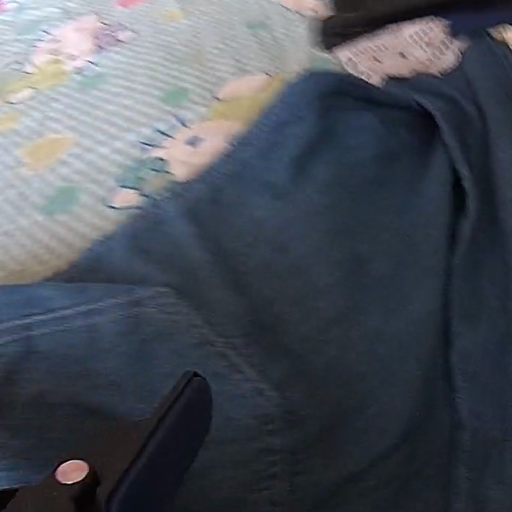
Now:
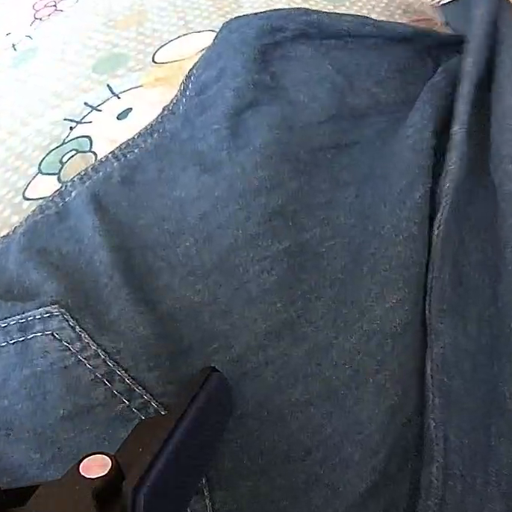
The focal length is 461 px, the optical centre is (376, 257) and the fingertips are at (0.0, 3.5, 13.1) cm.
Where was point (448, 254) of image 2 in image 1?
[464, 266]
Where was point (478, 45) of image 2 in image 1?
[479, 105]
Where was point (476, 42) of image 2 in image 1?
[478, 103]
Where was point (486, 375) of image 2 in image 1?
[499, 364]
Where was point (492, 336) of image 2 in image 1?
[502, 336]
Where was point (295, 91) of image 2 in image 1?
[346, 136]
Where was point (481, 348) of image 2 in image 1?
[494, 344]
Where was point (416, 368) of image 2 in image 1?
[441, 351]
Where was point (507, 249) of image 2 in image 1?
[511, 272]
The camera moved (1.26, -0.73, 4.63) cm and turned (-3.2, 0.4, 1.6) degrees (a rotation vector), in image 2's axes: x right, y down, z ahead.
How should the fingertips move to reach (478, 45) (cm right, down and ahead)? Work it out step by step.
Same point in image 1: (479, 105)
Lens distortion: too large to triangulate
Estimated depth: about 17.6 cm
Right of the camera: about 4.3 cm
Down from the camera: about -8.9 cm
From the fingertips = (right, down, depth) - fingertips = (4.3, -8.9, 17.6) - (0.0, 3.5, 13.1) = (4.3, -12.4, 4.5) cm
Is that point where the fingertips would close? no
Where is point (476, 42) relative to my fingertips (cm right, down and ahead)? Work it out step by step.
Same point in image 1: (478, 103)
Lens distortion: too large to triangulate
Estimated depth: about 17.6 cm
Right of the camera: about 4.2 cm
Down from the camera: about -9.1 cm
From the fingertips = (right, down, depth) - fingertips = (4.2, -9.1, 17.6) - (0.0, 3.5, 13.1) = (4.2, -12.6, 4.5) cm
Is that point where the fingertips would close? no
